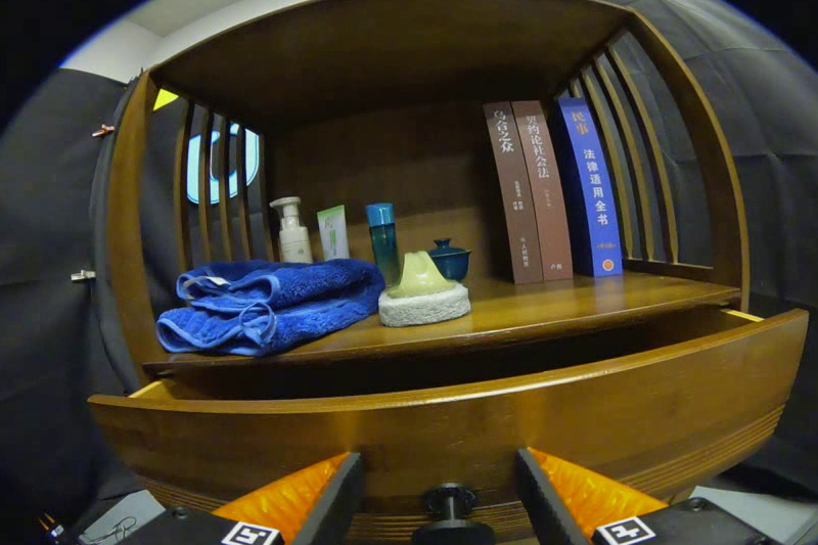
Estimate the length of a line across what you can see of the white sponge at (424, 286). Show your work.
Actual span ≈ 6.5 cm
Edge pixels: (383, 291), (461, 283)
Span in the image = √((461 - 383)² + (291 - 283)²) = 78 px
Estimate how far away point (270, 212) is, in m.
0.50
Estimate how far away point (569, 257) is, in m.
0.38
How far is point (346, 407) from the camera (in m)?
0.14
